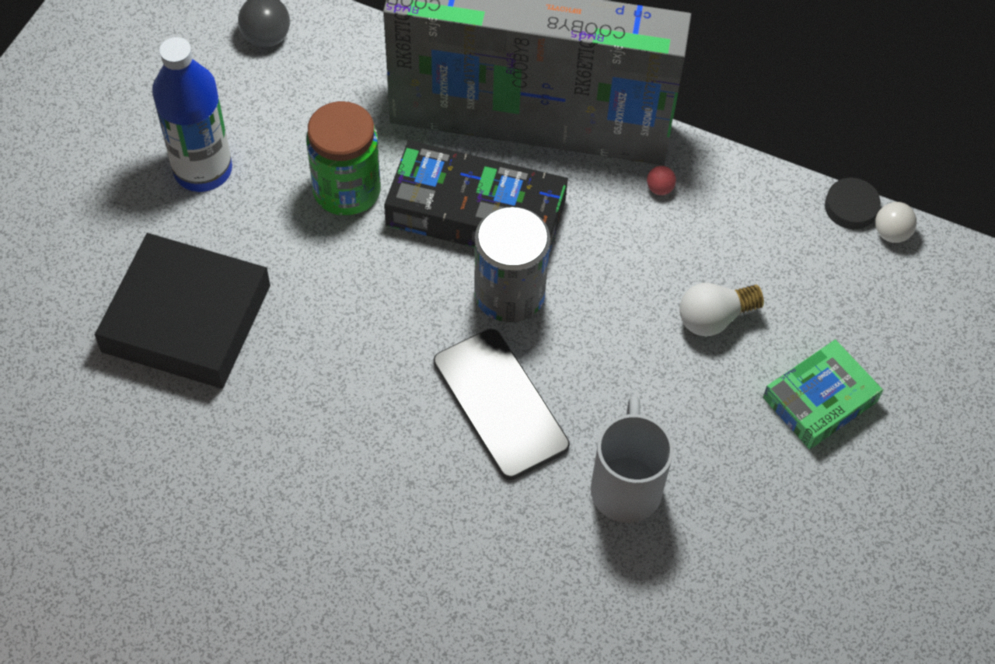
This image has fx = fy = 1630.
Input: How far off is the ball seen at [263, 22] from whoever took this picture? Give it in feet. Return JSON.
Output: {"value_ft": 5.9}
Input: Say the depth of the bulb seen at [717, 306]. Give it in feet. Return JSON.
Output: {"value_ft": 5.4}
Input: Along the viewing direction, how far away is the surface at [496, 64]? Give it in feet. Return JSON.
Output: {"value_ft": 5.5}
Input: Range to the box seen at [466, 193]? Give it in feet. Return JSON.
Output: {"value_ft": 5.6}
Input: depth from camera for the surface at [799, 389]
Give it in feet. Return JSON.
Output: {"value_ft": 5.3}
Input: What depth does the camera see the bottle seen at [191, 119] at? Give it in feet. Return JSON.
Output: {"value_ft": 5.4}
